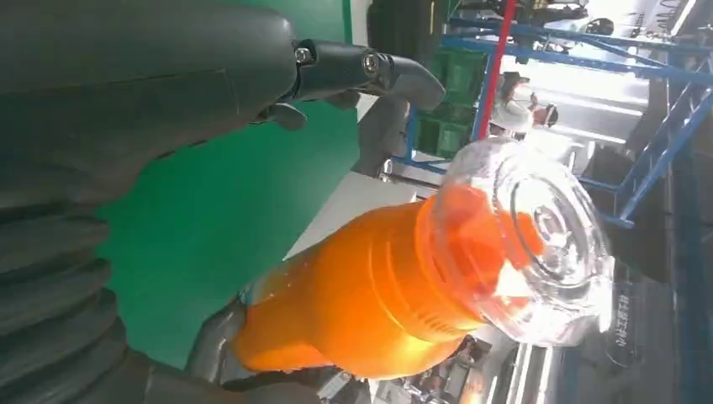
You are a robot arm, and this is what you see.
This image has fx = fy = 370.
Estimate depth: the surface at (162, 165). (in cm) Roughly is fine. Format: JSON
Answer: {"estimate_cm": 40}
